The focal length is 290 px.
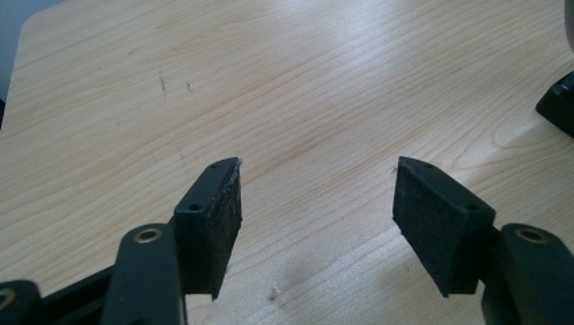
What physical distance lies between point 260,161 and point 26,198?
17.0cm

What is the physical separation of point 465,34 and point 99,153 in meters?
0.282

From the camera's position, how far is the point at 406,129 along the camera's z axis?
0.578 ft

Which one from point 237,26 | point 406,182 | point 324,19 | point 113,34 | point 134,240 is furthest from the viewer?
point 113,34

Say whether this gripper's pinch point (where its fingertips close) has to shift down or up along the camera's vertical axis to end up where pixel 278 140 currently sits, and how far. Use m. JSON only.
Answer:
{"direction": "up", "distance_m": 0.020}

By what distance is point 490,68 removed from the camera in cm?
18.9

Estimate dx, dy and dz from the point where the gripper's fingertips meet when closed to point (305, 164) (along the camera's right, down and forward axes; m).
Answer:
(0.001, -0.005, 0.063)

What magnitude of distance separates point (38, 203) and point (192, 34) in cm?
19.2

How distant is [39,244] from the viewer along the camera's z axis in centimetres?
18.1

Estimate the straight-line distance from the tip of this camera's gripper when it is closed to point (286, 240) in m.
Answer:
0.054

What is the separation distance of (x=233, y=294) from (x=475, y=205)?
115mm

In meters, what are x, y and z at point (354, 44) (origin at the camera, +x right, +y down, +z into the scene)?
(0.053, -0.092, 0.229)

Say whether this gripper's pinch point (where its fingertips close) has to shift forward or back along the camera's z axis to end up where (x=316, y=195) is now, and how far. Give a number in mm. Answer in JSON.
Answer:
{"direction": "forward", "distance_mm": 51}

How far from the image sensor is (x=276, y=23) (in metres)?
0.266

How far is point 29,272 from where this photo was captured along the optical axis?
17.1 cm

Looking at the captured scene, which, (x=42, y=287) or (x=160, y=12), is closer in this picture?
(x=42, y=287)

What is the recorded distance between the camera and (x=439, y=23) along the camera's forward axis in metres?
0.223

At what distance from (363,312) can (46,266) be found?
180 mm

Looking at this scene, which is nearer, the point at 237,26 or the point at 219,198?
the point at 219,198

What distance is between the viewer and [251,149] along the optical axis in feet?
0.625

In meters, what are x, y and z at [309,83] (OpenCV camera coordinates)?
(0.017, -0.057, 0.214)

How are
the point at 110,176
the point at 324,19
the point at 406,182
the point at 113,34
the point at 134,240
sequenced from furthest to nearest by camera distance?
1. the point at 113,34
2. the point at 324,19
3. the point at 110,176
4. the point at 406,182
5. the point at 134,240

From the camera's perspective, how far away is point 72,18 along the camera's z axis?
362 millimetres

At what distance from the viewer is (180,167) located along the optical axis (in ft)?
0.636

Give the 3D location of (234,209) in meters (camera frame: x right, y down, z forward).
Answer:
(-0.017, 0.016, 0.098)

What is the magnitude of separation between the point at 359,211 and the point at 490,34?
6.55 inches
